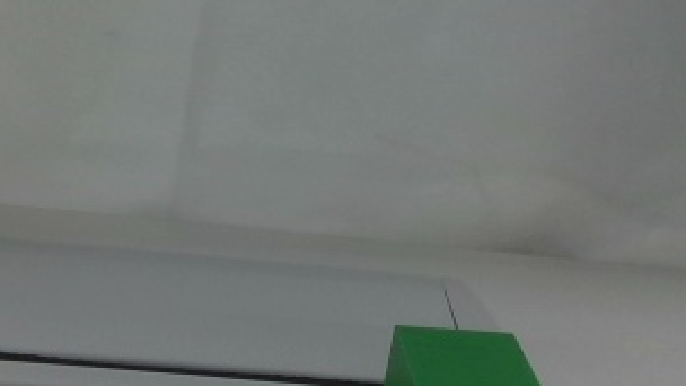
Question: Next: the spot at pixel (224, 5) or the spot at pixel (222, 382), which is closer to the camera?
Answer: the spot at pixel (222, 382)

Question: What is the depth value of the spot at pixel (346, 323), in centimetres?
Answer: roughly 50.3 centimeters

Question: i need the depth for the spot at pixel (285, 346)
(Unit: centimetres)
Answer: roughly 47.4 centimeters

Question: how about the spot at pixel (183, 7), is it farther than 39 centimeters from the camera
Write 1 for yes and 0 for no.
Answer: 1

